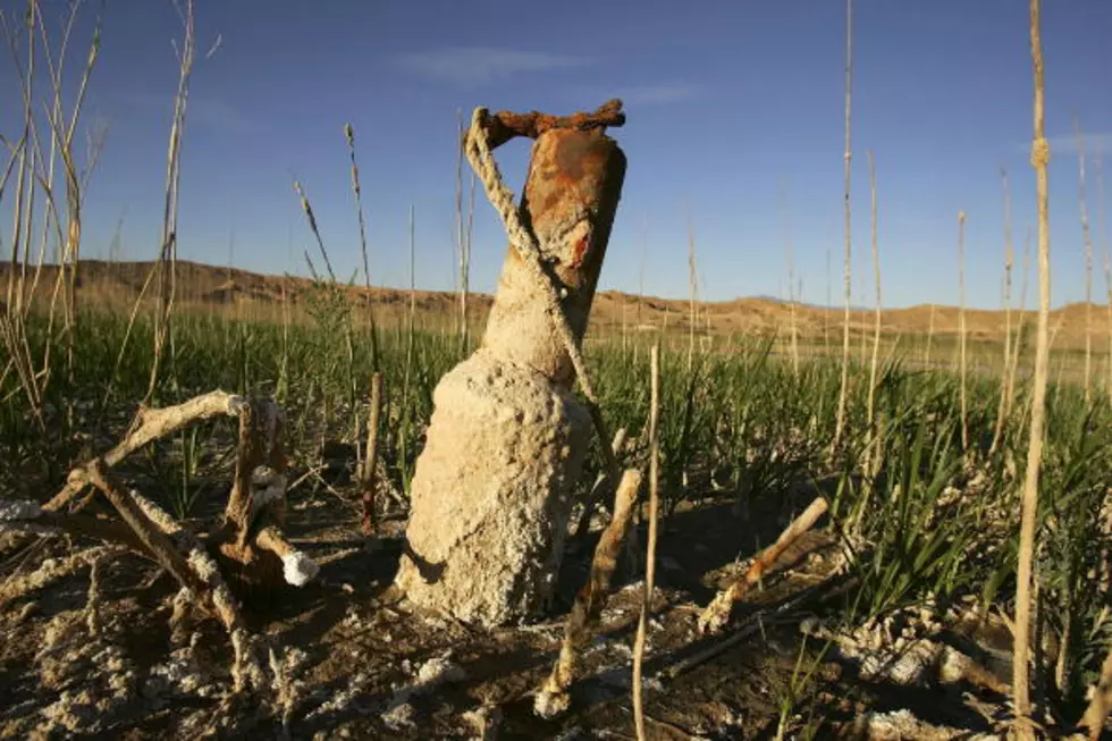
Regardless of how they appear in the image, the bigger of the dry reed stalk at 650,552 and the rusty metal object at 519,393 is the rusty metal object.
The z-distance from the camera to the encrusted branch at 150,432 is 63.5 centimeters.
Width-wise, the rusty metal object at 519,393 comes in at 13.4 centimeters.
